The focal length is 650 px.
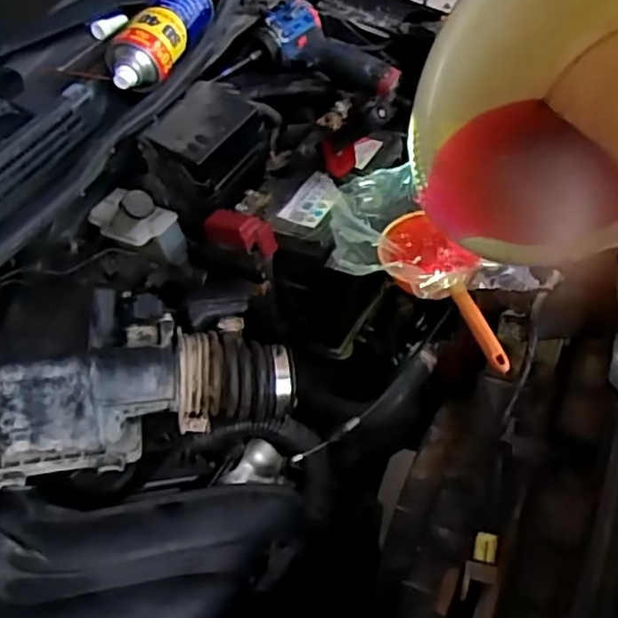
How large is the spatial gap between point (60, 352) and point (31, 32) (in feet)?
1.502

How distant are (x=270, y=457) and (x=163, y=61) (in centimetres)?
45.9

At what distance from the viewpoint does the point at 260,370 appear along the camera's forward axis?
2.026ft

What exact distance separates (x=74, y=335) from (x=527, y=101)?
0.536m

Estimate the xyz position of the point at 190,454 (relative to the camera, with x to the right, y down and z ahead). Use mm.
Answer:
(-109, 137, 647)

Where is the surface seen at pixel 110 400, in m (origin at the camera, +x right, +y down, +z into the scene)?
(-0.163, 0.076, 0.584)

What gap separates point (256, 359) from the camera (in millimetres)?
617

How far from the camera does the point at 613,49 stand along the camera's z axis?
662 mm

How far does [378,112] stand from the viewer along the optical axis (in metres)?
0.680

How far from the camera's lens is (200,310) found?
0.646m

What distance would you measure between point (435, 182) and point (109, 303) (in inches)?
13.29

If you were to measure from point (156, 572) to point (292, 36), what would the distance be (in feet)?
2.243

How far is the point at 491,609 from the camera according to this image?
56.7cm

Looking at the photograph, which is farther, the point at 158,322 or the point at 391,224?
the point at 391,224

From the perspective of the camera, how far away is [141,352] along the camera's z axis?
605 millimetres

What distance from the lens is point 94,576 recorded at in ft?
1.888

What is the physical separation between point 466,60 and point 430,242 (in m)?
0.206

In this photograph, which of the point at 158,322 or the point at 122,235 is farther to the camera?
the point at 122,235

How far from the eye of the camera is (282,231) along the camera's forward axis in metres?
0.779

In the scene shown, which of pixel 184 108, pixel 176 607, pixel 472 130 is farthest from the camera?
pixel 184 108

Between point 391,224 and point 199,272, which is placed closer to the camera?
point 391,224

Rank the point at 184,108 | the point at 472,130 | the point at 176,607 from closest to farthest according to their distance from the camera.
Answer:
the point at 176,607 < the point at 472,130 < the point at 184,108

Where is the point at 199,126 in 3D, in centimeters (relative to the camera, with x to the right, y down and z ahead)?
(-13.0, -22.5, 82.5)
